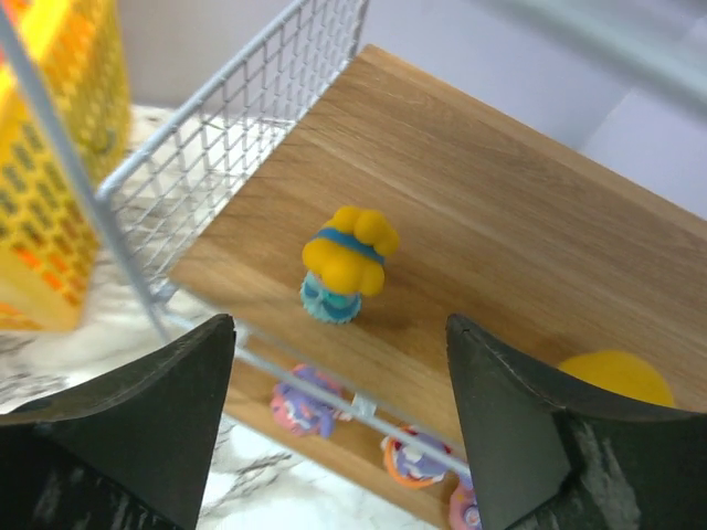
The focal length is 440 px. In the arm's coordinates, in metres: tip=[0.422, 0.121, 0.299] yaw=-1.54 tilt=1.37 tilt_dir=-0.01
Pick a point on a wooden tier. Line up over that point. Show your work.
Wooden tier: at (528, 240)
Going straight down, the gripper lands at: (327, 351)
Error right in the picture: about 0.102 m
Error up in the picture: about 0.063 m
Picture right, in the arm's axes = (cos(yaw), sin(yaw)) = (cos(-1.54), sin(-1.54)) = (0.031, -1.000)
Picture up, in the arm's axes = (-sin(yaw), cos(yaw)) = (1.000, 0.031)
Move = error right * picture right + error up * picture up = 0.102 * (0.031, -1.000) + 0.063 * (1.000, 0.031) = (0.066, -0.100) m
Target = tip + move = (0.422, 0.121) + (0.066, -0.100) = (0.488, 0.021) m
Length of the move = sqrt(0.066^2 + (-0.100)^2) = 0.120 m
Lined up before the move (within 0.02 m)? 0.120 >= 0.02, so no
